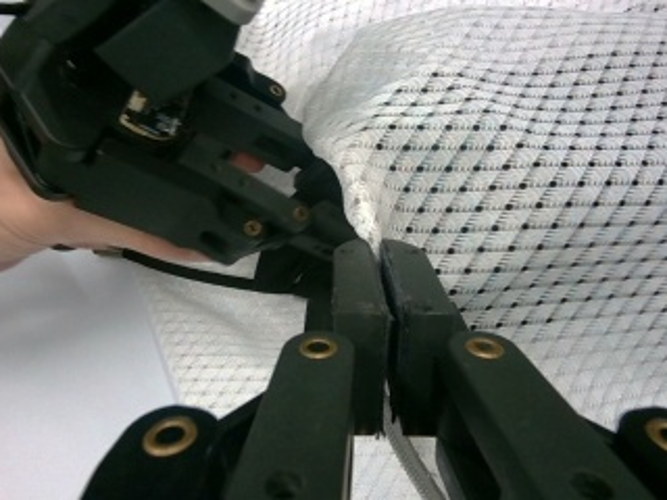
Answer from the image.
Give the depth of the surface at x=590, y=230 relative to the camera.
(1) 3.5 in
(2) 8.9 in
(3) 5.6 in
3
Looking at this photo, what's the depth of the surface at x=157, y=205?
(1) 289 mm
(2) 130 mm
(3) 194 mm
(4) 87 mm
2
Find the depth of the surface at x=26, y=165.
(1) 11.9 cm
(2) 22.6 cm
1
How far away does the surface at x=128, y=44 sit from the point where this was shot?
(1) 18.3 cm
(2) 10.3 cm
2
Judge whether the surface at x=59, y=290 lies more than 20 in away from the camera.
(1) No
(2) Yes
1
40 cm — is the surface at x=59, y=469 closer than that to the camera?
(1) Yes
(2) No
1
